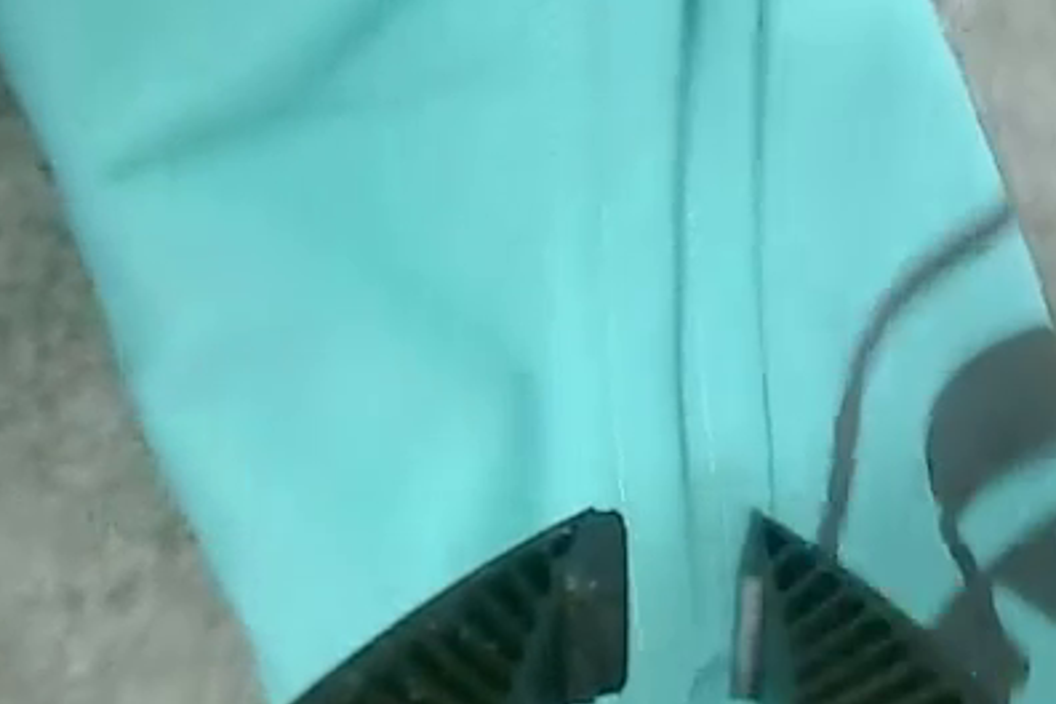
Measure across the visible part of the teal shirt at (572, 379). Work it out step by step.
Actual size: about 11.8 cm
Edges: (200, 540), (1001, 194)
Size in pixels = sqrt((1001 - 200)^2 + (540 - 194)^2) = 873 px
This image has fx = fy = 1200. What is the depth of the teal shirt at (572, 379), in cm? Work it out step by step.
Distance = focal length * actual size / size in pixels = 1200 * 11.8 / 873 = 16.2 cm
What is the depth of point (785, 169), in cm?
16.9
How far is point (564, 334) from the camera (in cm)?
16.1
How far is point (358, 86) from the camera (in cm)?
15.3
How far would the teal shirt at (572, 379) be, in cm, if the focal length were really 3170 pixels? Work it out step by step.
Distance = focal length * actual size / size in pixels = 3170 * 11.8 / 873 = 42.8 cm
